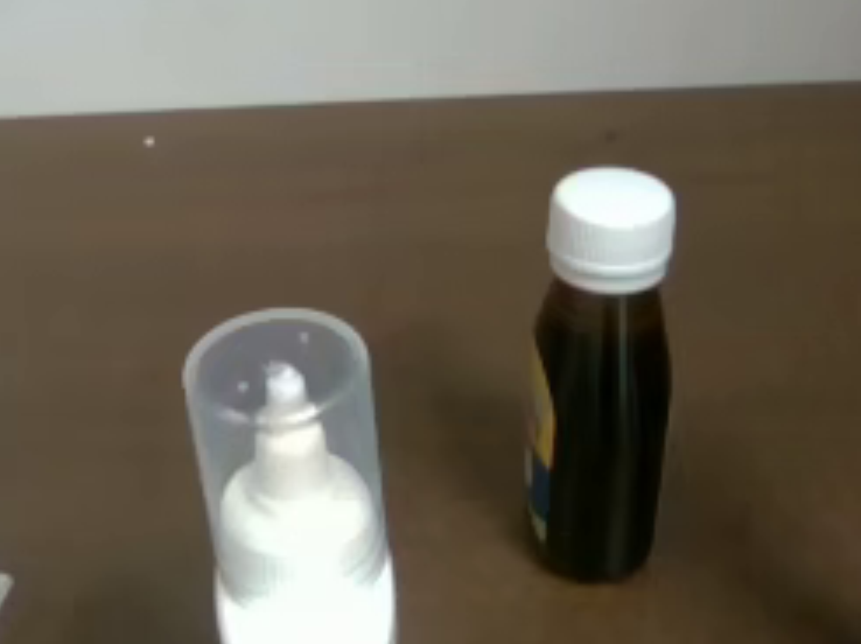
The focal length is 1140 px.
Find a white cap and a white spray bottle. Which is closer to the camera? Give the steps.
White cap: at (614, 215), depth ≈ 27.4 cm
White spray bottle: at (278, 369), depth ≈ 18.3 cm
Comparison: 18.3 < 27.4
Closer to the camera: white spray bottle
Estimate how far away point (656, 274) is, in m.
0.278
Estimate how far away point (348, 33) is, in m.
0.614
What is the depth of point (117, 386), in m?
0.416
